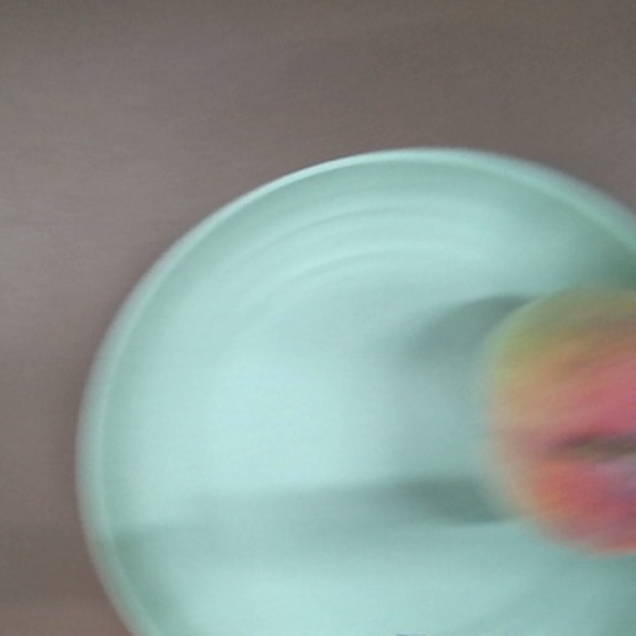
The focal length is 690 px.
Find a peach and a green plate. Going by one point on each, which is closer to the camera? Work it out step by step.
Peach: at (629, 397), depth ≈ 19.3 cm
Green plate: at (288, 508), depth ≈ 27.8 cm
Depths: 19.3 < 27.8
Closer to the camera: peach
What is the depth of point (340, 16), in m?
0.24
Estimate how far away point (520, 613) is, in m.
0.27
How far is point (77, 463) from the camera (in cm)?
29.1
